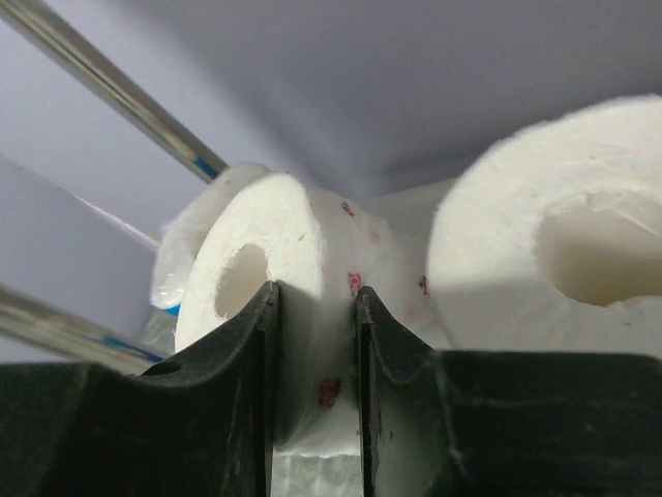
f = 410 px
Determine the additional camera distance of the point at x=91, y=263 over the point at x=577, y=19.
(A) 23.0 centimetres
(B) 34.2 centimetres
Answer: B
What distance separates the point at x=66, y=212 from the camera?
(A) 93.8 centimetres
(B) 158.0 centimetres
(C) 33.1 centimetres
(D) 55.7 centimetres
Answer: D
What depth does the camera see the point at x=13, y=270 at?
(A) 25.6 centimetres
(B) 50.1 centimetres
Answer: B
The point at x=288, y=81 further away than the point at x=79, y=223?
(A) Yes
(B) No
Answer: B
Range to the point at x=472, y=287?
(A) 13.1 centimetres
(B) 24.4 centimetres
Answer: A
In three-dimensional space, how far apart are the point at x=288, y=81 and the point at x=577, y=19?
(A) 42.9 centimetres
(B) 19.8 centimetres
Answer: B
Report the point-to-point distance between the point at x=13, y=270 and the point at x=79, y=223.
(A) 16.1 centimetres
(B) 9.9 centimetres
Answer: B
